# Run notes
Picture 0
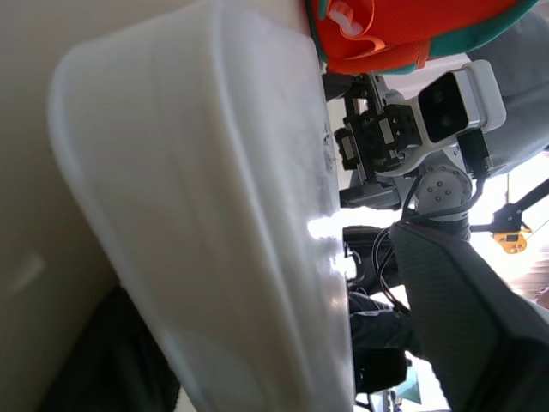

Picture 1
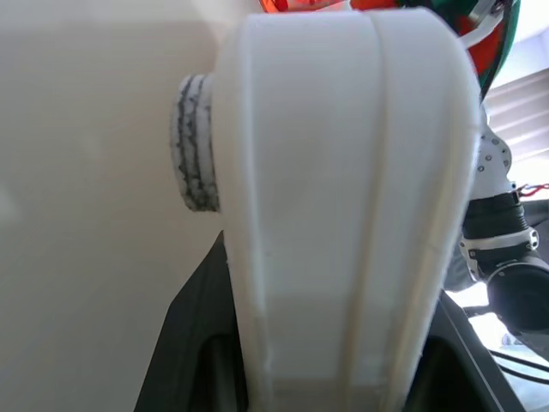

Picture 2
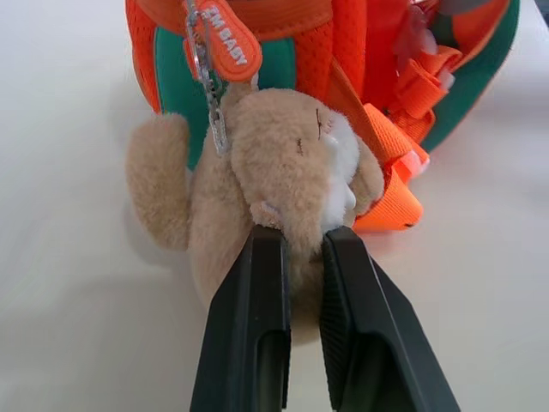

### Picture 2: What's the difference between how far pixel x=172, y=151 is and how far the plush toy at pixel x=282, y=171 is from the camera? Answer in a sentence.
Relative to the camera, pixel x=172, y=151 is deeper than the plush toy at pixel x=282, y=171 by 0.025 metres.

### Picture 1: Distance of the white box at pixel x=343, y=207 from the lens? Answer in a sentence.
The camera depth at the white box at pixel x=343, y=207 is 0.054 metres.

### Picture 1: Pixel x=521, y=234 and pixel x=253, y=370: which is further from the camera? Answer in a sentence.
Looking at pixel x=521, y=234 and pixel x=253, y=370, the one further back is pixel x=521, y=234.

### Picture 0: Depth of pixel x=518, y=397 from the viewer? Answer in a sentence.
Pixel x=518, y=397 sits 0.064 metres from the camera.

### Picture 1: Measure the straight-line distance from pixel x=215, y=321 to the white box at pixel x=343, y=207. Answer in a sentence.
distance from pixel x=215, y=321 to the white box at pixel x=343, y=207 is roughly 0.031 metres

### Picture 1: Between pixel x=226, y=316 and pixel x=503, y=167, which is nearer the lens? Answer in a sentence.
For pixel x=503, y=167 versus pixel x=226, y=316, closer to the camera is pixel x=226, y=316.

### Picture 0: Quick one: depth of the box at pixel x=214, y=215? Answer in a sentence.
The distance from the camera to the box at pixel x=214, y=215 is 0.053 metres.

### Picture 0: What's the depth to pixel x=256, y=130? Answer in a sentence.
Judging by eye, pixel x=256, y=130 is 0.057 metres from the camera.

